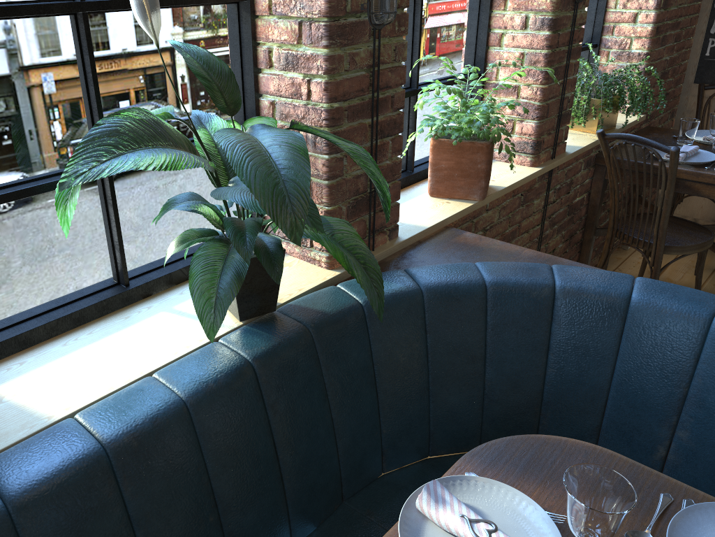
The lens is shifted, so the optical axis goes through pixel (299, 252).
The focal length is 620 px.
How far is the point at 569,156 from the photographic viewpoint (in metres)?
2.60

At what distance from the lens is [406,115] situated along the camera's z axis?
2.21 meters

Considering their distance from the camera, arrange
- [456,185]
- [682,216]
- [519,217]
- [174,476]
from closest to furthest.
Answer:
[174,476] → [456,185] → [519,217] → [682,216]

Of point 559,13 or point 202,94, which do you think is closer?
point 202,94

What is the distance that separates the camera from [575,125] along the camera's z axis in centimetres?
295

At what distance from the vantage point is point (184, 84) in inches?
58.9

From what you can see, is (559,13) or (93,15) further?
(559,13)

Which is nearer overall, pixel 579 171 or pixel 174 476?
pixel 174 476

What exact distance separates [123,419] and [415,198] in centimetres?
135

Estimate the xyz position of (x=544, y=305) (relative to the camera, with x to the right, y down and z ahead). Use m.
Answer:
(0.62, 0.13, 1.55)

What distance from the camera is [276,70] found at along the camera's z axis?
156 cm

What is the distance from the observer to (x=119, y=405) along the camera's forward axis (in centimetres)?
115

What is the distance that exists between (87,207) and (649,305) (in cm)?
134

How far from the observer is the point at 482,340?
5.19 ft

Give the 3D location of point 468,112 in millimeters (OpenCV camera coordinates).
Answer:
(581, -481, 2120)

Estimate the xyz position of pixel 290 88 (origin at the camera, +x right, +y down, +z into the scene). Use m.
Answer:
(-0.02, -0.41, 1.53)

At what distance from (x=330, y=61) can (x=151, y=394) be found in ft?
2.73

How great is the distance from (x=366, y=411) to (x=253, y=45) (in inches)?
37.6

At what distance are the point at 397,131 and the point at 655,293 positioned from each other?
2.49 feet

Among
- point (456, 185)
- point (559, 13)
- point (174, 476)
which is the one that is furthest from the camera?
point (559, 13)

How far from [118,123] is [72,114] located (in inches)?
12.8

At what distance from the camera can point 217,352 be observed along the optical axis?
130cm

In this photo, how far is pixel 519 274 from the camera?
1.59 m
